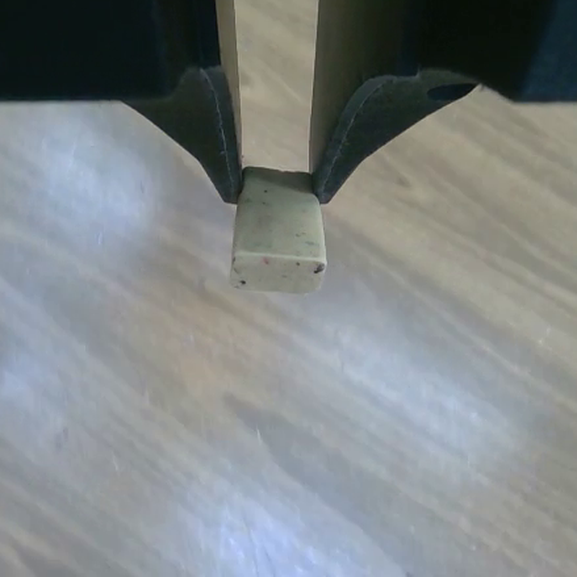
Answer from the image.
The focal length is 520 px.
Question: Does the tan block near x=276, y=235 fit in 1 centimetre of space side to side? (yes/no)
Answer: No

